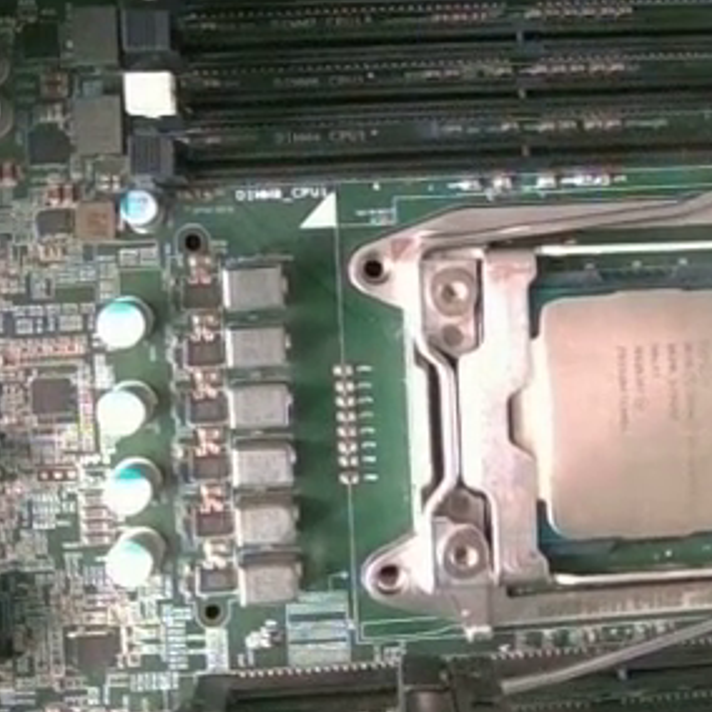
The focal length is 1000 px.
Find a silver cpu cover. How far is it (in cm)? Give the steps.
Position in the image: (690, 407)
Endpoints: (618, 202), (649, 615)
Span in the image = sqrt((649 - 618)^2 + (615 - 202)^2) = 414 px
Actual span: about 7.6 cm
Depth = focal length * actual span / span in the image = 1000 * 7.6 / 414 = 18.4 cm
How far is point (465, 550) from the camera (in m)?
0.174
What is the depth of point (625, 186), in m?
0.180
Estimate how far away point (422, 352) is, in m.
0.174
